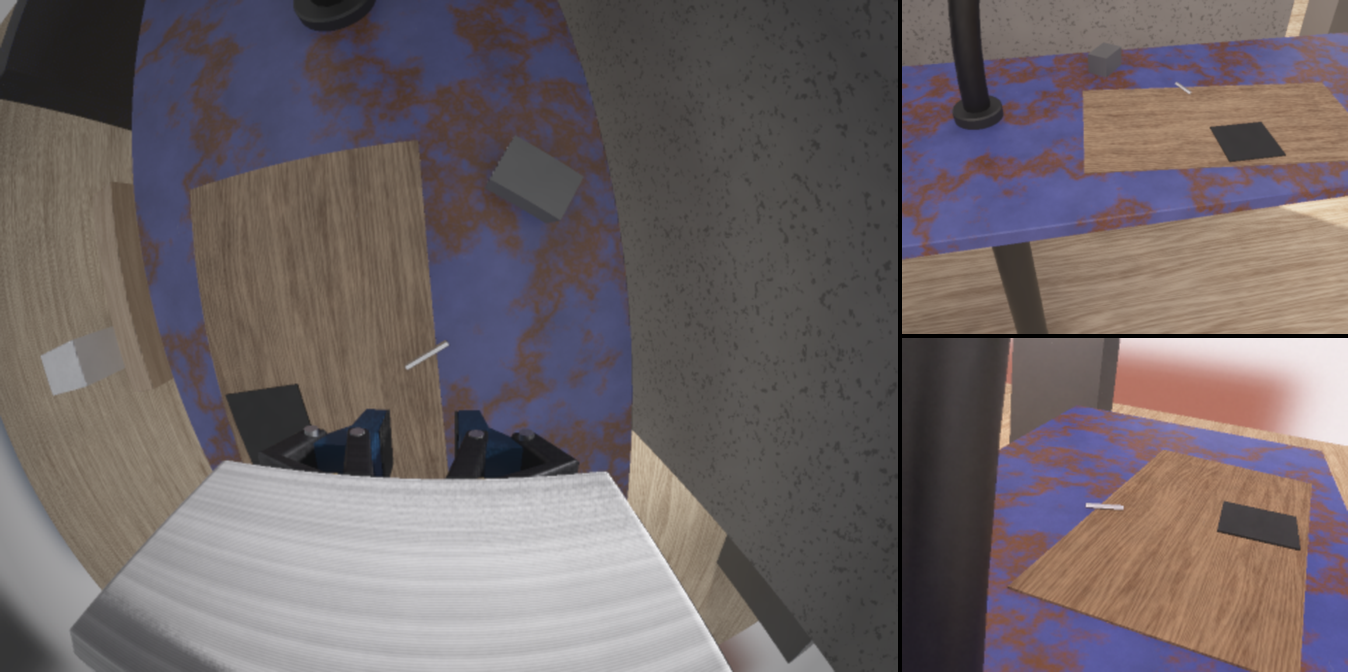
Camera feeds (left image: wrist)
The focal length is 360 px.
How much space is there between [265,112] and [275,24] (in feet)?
0.398

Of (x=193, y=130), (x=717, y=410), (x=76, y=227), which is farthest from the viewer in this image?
(x=76, y=227)

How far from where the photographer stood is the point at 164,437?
137.1 cm

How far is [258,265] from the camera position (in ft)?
1.071

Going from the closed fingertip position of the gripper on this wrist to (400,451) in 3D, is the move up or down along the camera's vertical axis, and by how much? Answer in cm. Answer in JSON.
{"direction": "down", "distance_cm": 8.9}

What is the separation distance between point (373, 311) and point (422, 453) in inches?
6.39

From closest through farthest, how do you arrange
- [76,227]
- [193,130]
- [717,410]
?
[193,130], [717,410], [76,227]

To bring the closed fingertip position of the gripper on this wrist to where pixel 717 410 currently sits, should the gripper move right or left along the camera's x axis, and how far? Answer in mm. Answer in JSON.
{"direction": "right", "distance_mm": 540}

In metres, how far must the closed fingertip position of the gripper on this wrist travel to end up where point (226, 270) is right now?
0.319

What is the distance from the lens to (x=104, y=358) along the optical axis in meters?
1.088

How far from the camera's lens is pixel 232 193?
1.008 ft

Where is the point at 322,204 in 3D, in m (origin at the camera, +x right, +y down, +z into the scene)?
(-0.122, -0.127, 0.314)

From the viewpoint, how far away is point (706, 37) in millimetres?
314

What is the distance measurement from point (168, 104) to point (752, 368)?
93.3 centimetres

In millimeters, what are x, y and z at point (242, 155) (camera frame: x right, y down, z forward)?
(-217, -191, 300)

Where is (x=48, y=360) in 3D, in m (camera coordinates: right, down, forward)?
(-1.903, 0.117, 0.927)

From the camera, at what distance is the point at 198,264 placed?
324 mm

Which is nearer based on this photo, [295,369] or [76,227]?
[295,369]

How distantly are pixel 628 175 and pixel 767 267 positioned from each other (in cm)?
45.2

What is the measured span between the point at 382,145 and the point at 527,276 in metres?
0.188

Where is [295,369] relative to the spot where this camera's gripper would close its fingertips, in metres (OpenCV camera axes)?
(-0.152, -0.002, 0.224)

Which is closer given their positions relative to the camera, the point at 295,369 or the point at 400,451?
the point at 295,369

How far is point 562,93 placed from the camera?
0.955 feet

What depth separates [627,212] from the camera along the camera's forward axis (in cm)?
78.8

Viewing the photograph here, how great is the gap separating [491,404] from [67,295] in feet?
7.746

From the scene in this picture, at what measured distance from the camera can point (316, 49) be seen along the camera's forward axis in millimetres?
274

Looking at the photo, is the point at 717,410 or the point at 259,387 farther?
the point at 717,410
